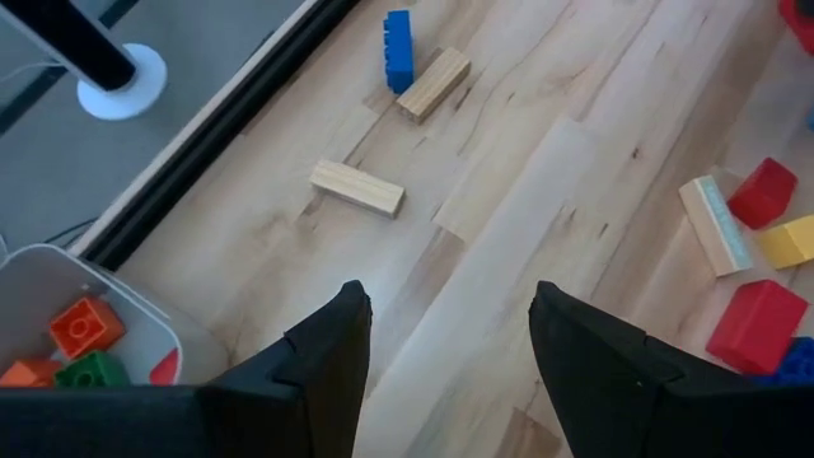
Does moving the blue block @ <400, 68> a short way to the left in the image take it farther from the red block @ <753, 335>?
yes

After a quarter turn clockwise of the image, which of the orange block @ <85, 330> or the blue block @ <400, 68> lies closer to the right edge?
the blue block

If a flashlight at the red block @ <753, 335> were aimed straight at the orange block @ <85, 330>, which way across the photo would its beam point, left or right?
left

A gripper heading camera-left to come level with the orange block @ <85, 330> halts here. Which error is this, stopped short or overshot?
stopped short

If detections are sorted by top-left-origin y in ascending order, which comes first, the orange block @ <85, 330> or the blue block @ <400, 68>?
the blue block

